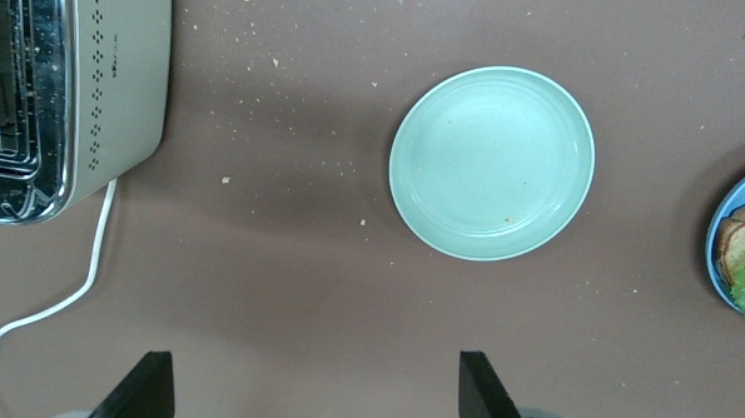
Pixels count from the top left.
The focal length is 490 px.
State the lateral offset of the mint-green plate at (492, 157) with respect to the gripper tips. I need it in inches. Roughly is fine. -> right 6 in
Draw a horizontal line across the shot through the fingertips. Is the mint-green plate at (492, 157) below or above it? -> above
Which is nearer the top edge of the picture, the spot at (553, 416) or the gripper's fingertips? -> the gripper's fingertips
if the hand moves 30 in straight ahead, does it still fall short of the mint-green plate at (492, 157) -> no
